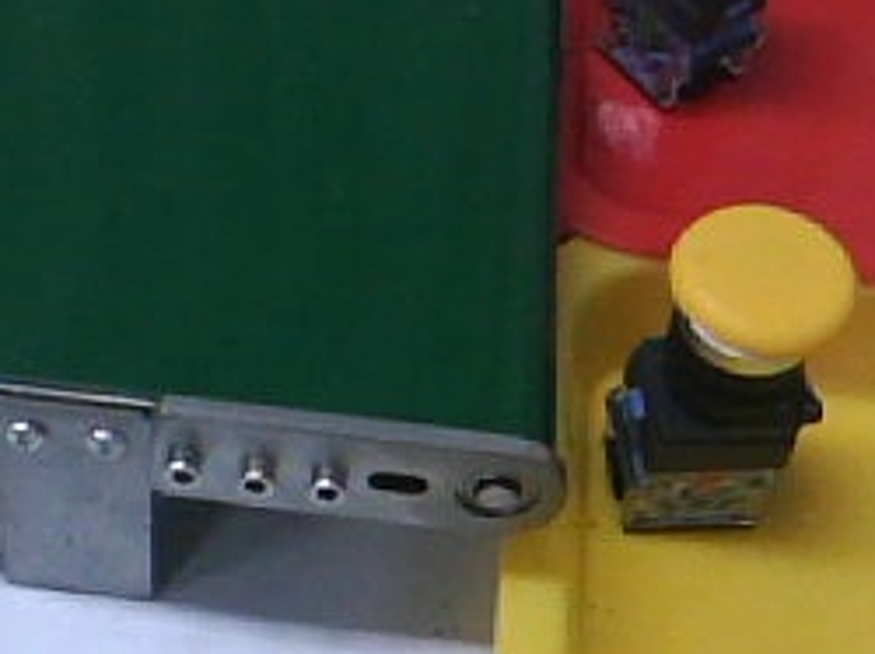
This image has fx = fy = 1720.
Which way, right or left, should the yellow button be shifted to be centred horizontally in the image?
Answer:
left
Based on the photo, is the yellow button narrow enough to grip with fingers that open to 7 centimeters? Yes or no?
Answer:
yes
